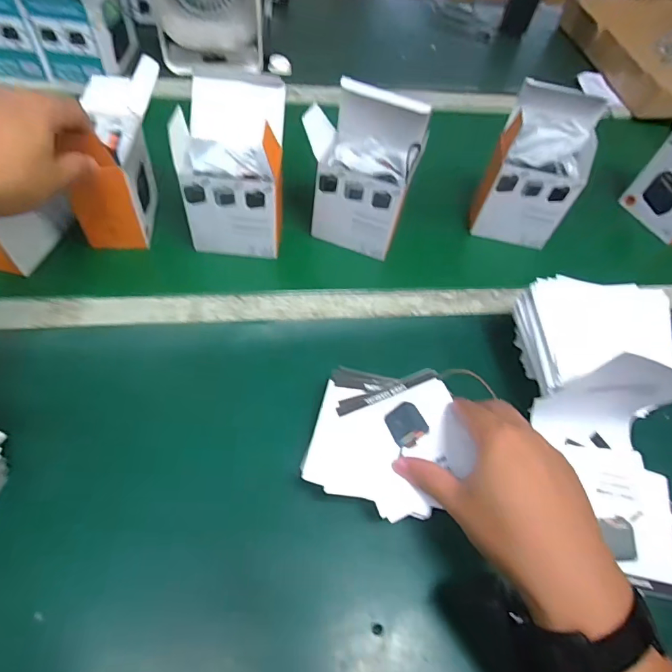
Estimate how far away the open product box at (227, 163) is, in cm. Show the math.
Edges: (228, 72), (224, 255)
Real span ≈ 20.3 cm
Span in pixels = √((228 - 224)² + (255 - 72)²) = 183 px
Focal length ≈ 440 px
Depth = focal length · real span / span in pixels = 440 · 20.3 / 183 = 48.8 cm
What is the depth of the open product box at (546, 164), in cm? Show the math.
Edges: (573, 88), (507, 243)
Real span ≈ 20.7 cm
Span in pixels = √((573 - 507)² + (243 - 88)²) = 168 px
Depth = focal length · real span / span in pixels = 440 · 20.7 / 168 = 54.2 cm
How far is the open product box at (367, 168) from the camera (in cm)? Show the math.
Edges: (382, 88), (327, 243)
Real span ≈ 18.9 cm
Span in pixels = √((382 - 327)² + (243 - 88)²) = 164 px
Depth = focal length · real span / span in pixels = 440 · 18.9 / 164 = 50.7 cm
